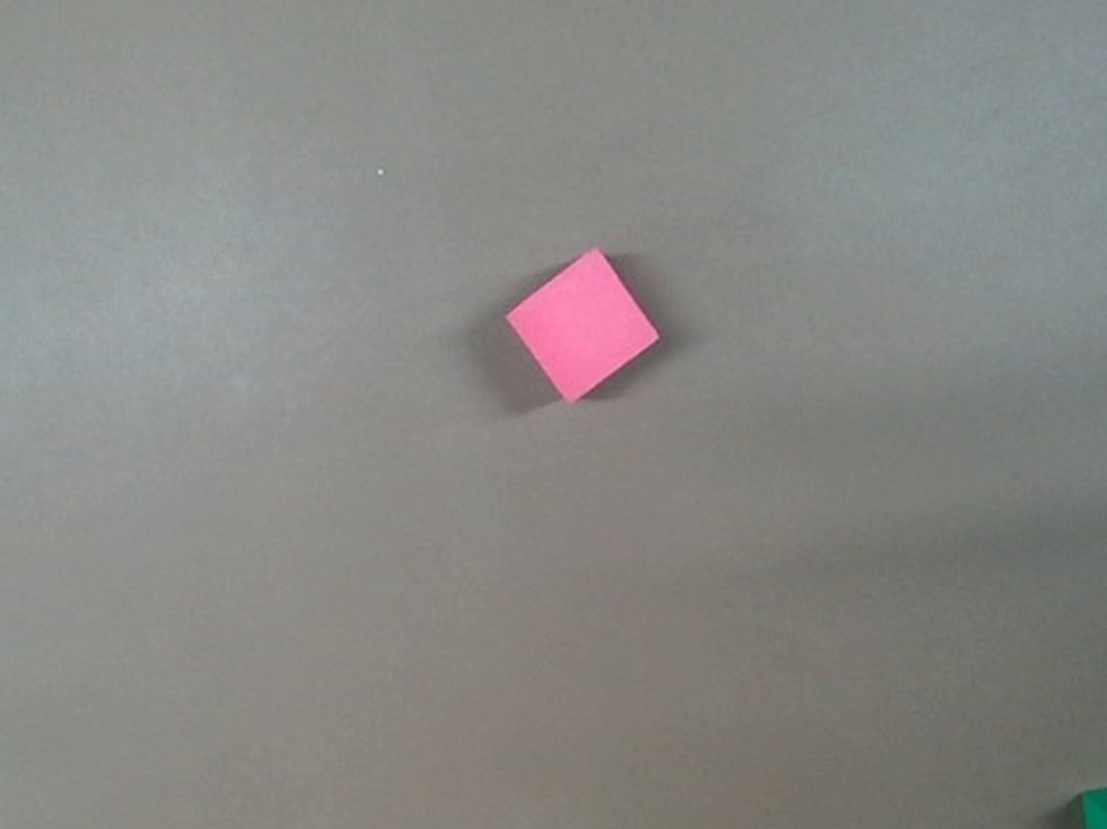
In reality, the pink cube located at (582, 324) is 59 millimeters wide.
